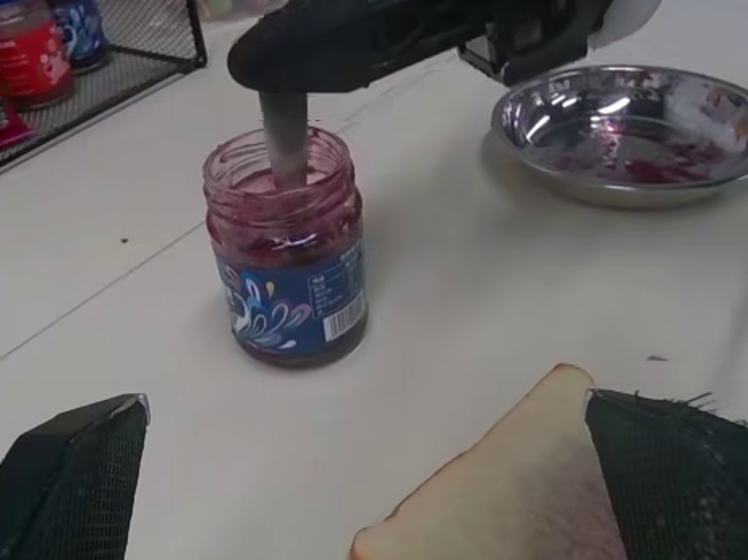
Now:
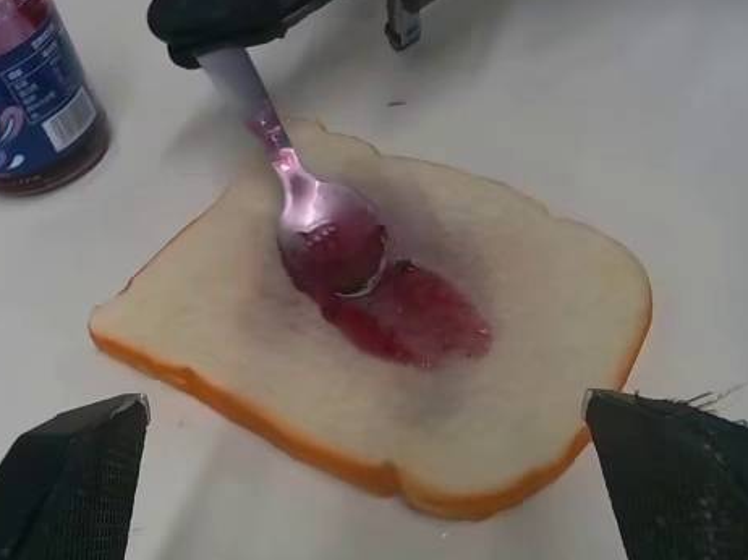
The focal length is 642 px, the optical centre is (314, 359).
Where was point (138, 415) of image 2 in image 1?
on the gripper
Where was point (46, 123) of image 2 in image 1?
[326, 319]
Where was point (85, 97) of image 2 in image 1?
[361, 298]
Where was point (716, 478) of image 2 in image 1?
on the gripper
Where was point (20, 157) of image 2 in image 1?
[293, 342]
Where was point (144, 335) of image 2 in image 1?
out of view
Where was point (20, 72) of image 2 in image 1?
[323, 278]
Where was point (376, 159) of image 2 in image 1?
hidden
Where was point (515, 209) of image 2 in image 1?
out of view
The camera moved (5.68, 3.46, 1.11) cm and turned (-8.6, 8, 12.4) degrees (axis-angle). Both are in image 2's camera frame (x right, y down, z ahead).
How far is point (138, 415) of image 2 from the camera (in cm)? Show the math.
Same point in image 1: it moves with the camera, so can't triangulate
Depth by eye ≈ 10.0 cm
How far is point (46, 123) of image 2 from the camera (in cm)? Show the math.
Same point in image 1: (326, 319)
Lens distortion: small
Corrected for the turn = (326, 319) rotated by (8.6, -8, -12.4) degrees = (216, 229)
Shift in x = 216 − 46 = 170 px
Pixels from centre = 216 − 314 = -98 px
Depth = (focal length × move right − pixels from centre × move ahead) / shift = (642 × 5.68 − (-98) × 1.11) / 170 = (3646.56 − (-108.78)) / 170 = 3755.34 / 170 = 22.1 cm
